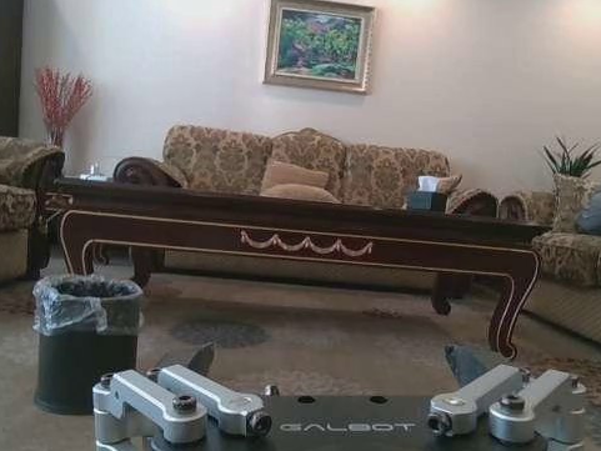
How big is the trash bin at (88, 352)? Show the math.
True size: about 34.6 cm
Edge pixels: (88, 276), (88, 414)
Apparent size = 414 - 276 = 138 px
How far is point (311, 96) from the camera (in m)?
3.780
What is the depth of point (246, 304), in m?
2.322
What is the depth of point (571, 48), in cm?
385.3
